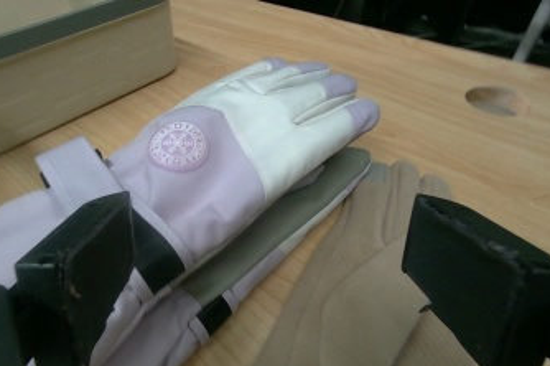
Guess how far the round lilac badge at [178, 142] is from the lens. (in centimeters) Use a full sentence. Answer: The camera is separated from the round lilac badge at [178, 142] by 17.3 centimeters.
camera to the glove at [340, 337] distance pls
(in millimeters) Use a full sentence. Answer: The glove at [340, 337] is at a depth of 171 millimeters.
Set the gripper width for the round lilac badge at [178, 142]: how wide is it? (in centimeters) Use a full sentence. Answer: The estimated width of the round lilac badge at [178, 142] is 2.7 centimeters.
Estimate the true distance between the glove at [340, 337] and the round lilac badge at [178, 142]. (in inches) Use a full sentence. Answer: The vector from the glove at [340, 337] to the round lilac badge at [178, 142] has a length of 4.8 inches.
